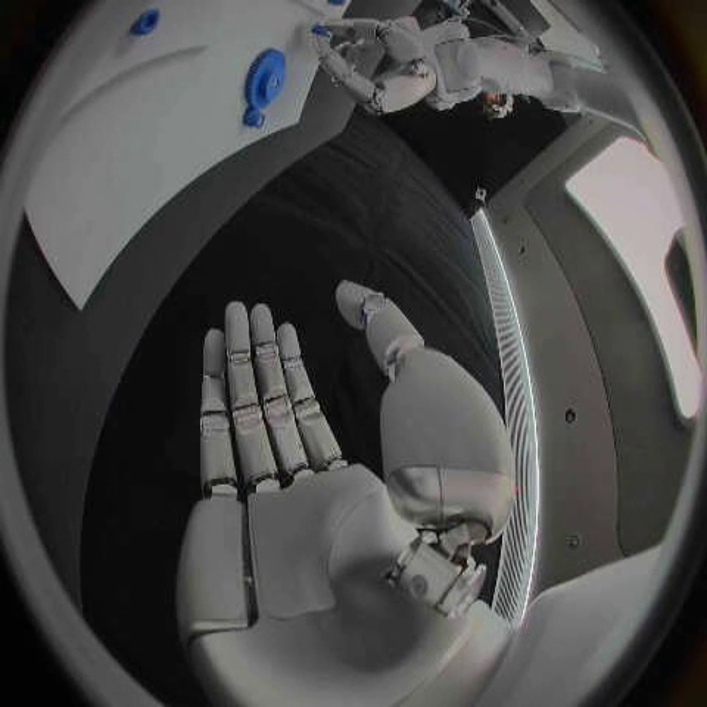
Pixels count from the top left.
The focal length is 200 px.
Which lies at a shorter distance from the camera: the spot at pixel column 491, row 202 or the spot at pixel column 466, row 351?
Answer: The spot at pixel column 466, row 351
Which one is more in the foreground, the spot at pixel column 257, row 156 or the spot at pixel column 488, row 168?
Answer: The spot at pixel column 257, row 156
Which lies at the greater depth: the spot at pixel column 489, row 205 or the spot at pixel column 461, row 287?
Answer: The spot at pixel column 489, row 205
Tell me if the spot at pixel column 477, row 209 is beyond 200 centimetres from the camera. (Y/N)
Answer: Y
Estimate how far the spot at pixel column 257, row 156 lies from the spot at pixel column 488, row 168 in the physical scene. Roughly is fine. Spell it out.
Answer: Three hundred sixty-six centimetres
